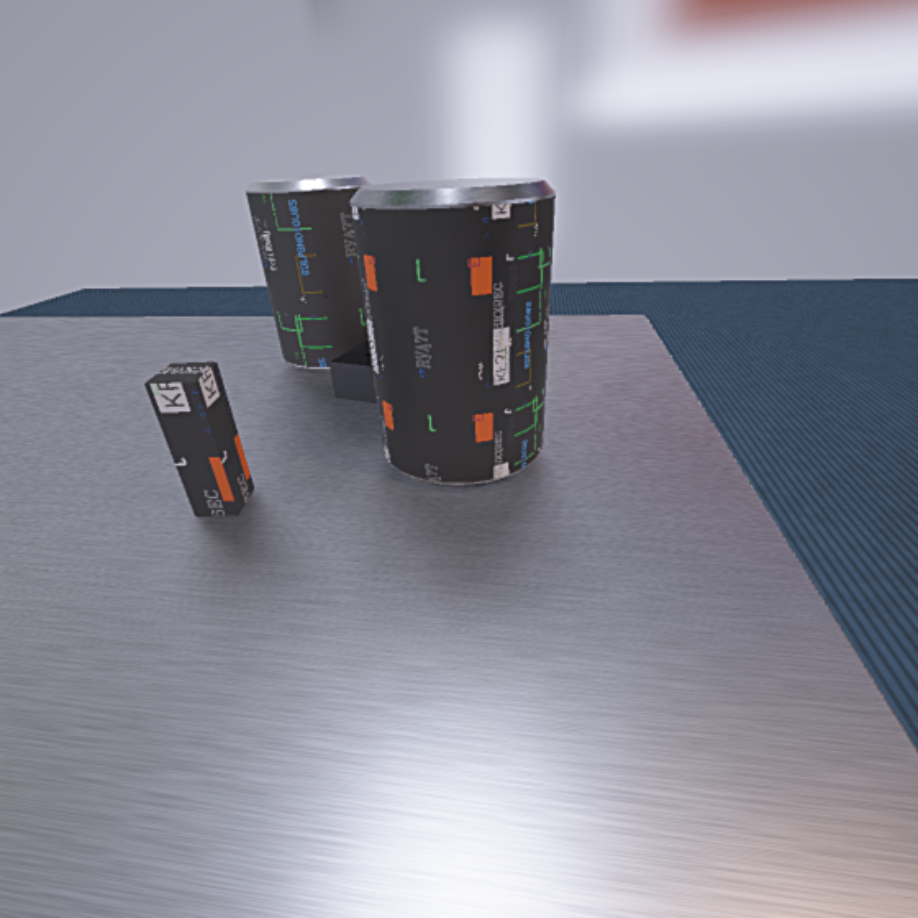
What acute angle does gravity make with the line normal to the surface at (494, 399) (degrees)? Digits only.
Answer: 90
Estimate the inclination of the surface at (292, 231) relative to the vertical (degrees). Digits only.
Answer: 0
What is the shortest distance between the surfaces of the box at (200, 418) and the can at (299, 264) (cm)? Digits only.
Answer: 13.2
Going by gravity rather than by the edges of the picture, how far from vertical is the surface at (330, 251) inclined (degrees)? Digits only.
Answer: 0
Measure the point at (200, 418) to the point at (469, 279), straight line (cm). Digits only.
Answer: 10.5
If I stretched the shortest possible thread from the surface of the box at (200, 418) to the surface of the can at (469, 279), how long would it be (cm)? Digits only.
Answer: 5.6
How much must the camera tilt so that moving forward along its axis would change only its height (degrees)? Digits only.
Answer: 59
